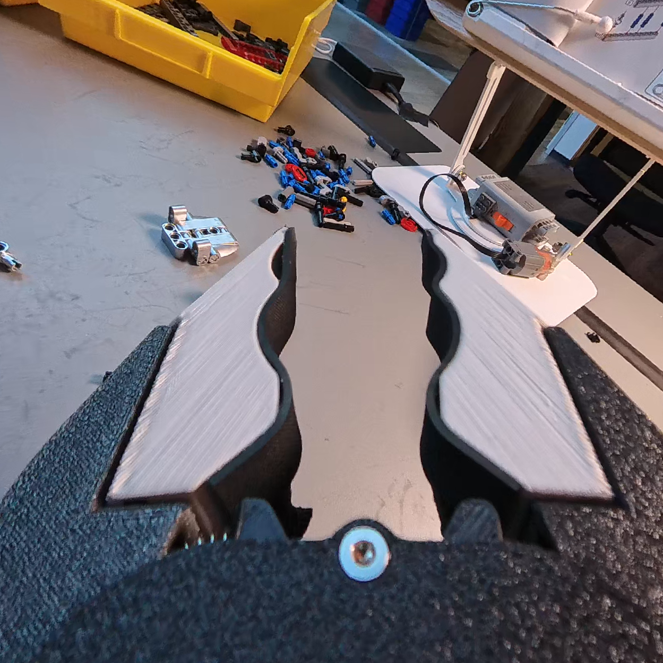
Query: Need depth of point (555, 471) from the camera.
1. 7 mm 2. 66 mm 3. 14 mm 4. 31 mm
Result: 2.
Query: Can you tell me whether point (87, 428) or point (605, 69) is closer to the camera?
1. point (87, 428) 2. point (605, 69)
Result: 1.
Query: Based on this photo, what's the distance between point (599, 420) and point (208, 388)?
1. 69 mm 2. 148 mm 3. 101 mm
Result: 1.
Query: is the camera less than 34 mm away from point (599, 420)
1. Yes 2. No
Result: 2.
Query: If I'm looking through this camera, how far away is point (552, 450)?
1. 40 mm 2. 69 mm
Result: 2.
